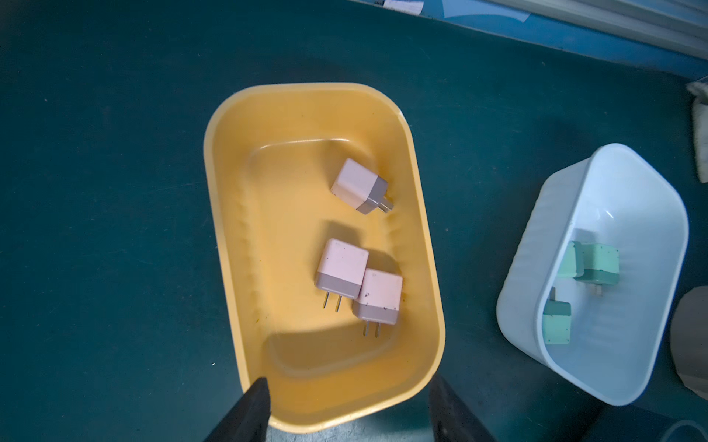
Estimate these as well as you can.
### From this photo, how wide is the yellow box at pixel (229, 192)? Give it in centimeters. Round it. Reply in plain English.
The breadth of the yellow box at pixel (229, 192) is about 16 cm.

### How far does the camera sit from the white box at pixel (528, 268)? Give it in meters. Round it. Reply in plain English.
Along the camera's viewing axis, the white box at pixel (528, 268) is 0.26 m out.

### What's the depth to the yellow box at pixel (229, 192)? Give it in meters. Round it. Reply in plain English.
The z-distance from the camera to the yellow box at pixel (229, 192) is 0.20 m.

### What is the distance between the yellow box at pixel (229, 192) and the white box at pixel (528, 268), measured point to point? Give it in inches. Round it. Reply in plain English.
Going straight from the yellow box at pixel (229, 192) to the white box at pixel (528, 268) covers 12 in.

